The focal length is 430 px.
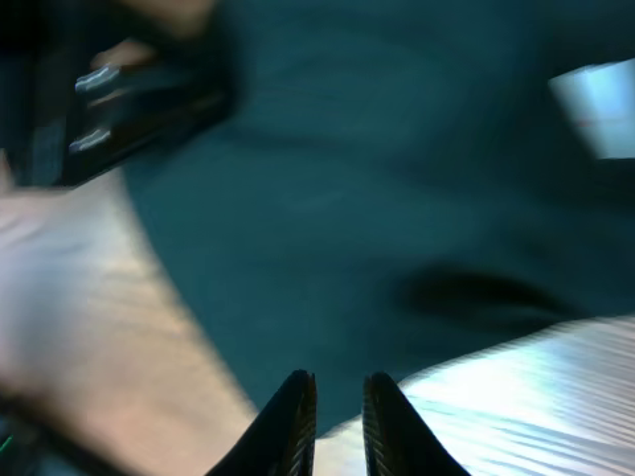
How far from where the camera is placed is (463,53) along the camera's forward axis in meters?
0.166

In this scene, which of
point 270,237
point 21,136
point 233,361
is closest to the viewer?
point 21,136

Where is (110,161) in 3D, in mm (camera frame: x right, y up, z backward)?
(-74, 27, -157)

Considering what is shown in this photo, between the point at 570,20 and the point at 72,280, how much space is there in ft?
1.152

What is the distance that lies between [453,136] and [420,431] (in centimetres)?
14.3

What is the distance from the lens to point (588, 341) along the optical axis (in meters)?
0.166

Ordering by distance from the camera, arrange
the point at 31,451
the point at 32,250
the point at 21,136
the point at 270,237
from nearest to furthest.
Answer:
the point at 21,136 → the point at 270,237 → the point at 32,250 → the point at 31,451

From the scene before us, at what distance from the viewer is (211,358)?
28.1cm

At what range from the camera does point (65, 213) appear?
1.026 ft

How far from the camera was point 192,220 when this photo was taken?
10.45 inches

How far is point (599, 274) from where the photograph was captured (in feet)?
0.519

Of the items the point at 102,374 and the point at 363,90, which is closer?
the point at 363,90

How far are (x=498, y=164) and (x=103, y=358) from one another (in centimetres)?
32.2

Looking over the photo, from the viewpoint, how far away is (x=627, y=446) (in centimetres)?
16.9

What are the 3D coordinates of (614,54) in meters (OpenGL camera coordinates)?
(0.099, 0.061, -0.137)

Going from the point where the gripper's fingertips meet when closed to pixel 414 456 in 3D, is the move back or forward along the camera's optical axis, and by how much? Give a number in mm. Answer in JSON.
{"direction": "back", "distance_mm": 38}

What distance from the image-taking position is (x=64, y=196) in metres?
0.309

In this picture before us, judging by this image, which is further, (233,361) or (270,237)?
(233,361)

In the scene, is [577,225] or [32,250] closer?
[577,225]

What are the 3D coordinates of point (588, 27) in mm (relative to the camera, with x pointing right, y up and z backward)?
(91, 71, -139)

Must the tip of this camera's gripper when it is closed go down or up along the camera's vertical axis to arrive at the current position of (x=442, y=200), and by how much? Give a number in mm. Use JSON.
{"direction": "up", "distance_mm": 51}

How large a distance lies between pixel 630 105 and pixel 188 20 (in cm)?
19.9

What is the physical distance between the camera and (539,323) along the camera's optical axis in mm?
174

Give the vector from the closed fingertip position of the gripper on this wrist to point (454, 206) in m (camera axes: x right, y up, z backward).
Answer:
(0.056, 0.048, -0.091)

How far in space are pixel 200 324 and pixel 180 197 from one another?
8.1 cm

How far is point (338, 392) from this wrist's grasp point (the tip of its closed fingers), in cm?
15.3

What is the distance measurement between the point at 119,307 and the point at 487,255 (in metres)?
0.256
